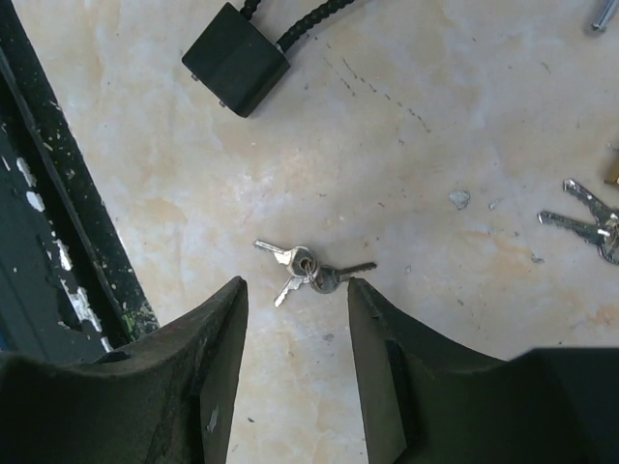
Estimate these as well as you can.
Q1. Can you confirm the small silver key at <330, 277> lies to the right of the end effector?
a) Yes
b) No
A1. a

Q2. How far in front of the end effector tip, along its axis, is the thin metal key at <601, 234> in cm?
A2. 2.1 centimetres

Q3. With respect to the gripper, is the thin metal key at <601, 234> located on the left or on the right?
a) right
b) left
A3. a

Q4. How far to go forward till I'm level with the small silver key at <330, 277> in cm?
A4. 2.1 centimetres

